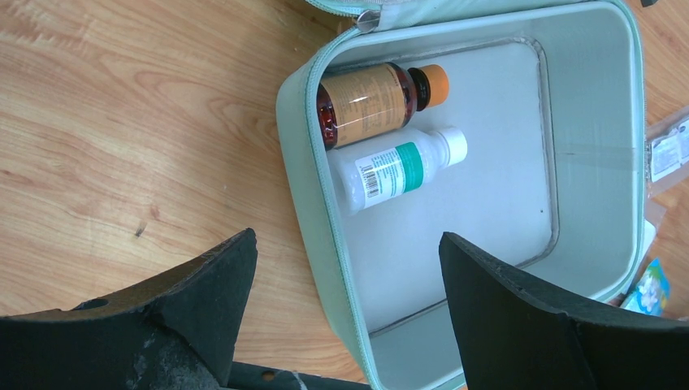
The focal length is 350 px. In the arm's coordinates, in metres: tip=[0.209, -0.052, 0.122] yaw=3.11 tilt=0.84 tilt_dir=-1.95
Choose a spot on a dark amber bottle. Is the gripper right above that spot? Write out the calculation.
Dark amber bottle: pixel (369, 99)
Going straight down, the gripper lands at: (318, 221)
Error right in the picture: about 0.036 m
Error up in the picture: about 0.070 m
Picture right, in the arm's axes = (cos(yaw), sin(yaw)) = (cos(3.11), sin(3.11)) = (-1.000, 0.032)
Picture up, in the arm's axes = (-sin(yaw), cos(yaw)) = (-0.032, -1.000)
Move = error right * picture right + error up * picture up = 0.036 * (-1.000, 0.032) + 0.070 * (-0.032, -1.000) = (-0.038, -0.069) m
Goal = tip + move = (0.209, -0.052) + (-0.038, -0.069) = (0.171, -0.121) m
Length of the move = sqrt((-0.038)^2 + (-0.069)^2) = 0.079 m
Lined up (within 0.02 m)? 0.079 >= 0.02, so no
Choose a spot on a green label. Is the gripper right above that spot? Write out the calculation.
Green label: pixel (412, 166)
Going straight down, the gripper lands at: (318, 221)
Error right in the picture: about 0.067 m
Error up in the picture: about 0.030 m
Picture right, in the arm's axes = (cos(yaw), sin(yaw)) = (cos(3.11), sin(3.11)) = (-1.000, 0.032)
Picture up, in the arm's axes = (-sin(yaw), cos(yaw)) = (-0.032, -1.000)
Move = error right * picture right + error up * picture up = 0.067 * (-1.000, 0.032) + 0.030 * (-0.032, -1.000) = (-0.068, -0.028) m
Goal = tip + move = (0.209, -0.052) + (-0.068, -0.028) = (0.141, -0.080) m
Length of the move = sqrt((-0.068)^2 + (-0.028)^2) = 0.074 m
Lined up (within 0.02 m)? 0.074 >= 0.02, so no
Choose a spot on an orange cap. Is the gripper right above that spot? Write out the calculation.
Orange cap: pixel (439, 81)
Going straight down, the gripper lands at: (318, 221)
Error right in the picture: about 0.091 m
Error up in the picture: about 0.087 m
Picture right, in the arm's axes = (cos(yaw), sin(yaw)) = (cos(3.11), sin(3.11)) = (-1.000, 0.032)
Picture up, in the arm's axes = (-sin(yaw), cos(yaw)) = (-0.032, -1.000)
Move = error right * picture right + error up * picture up = 0.091 * (-1.000, 0.032) + 0.087 * (-0.032, -1.000) = (-0.094, -0.084) m
Goal = tip + move = (0.209, -0.052) + (-0.094, -0.084) = (0.115, -0.136) m
Length of the move = sqrt((-0.094)^2 + (-0.084)^2) = 0.126 m
Lined up (within 0.02 m)? 0.126 >= 0.02, so no
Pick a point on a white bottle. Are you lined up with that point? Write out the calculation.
White bottle: pixel (381, 166)
Going straight down, the gripper lands at: (318, 221)
Error right in the picture: about 0.046 m
Error up in the picture: about 0.029 m
Picture right, in the arm's axes = (cos(yaw), sin(yaw)) = (cos(3.11), sin(3.11)) = (-1.000, 0.032)
Picture up, in the arm's axes = (-sin(yaw), cos(yaw)) = (-0.032, -1.000)
Move = error right * picture right + error up * picture up = 0.046 * (-1.000, 0.032) + 0.029 * (-0.032, -1.000) = (-0.047, -0.028) m
Goal = tip + move = (0.209, -0.052) + (-0.047, -0.028) = (0.162, -0.080) m
Length of the move = sqrt((-0.047)^2 + (-0.028)^2) = 0.055 m
Lined up (within 0.02 m)? 0.055 >= 0.02, so no
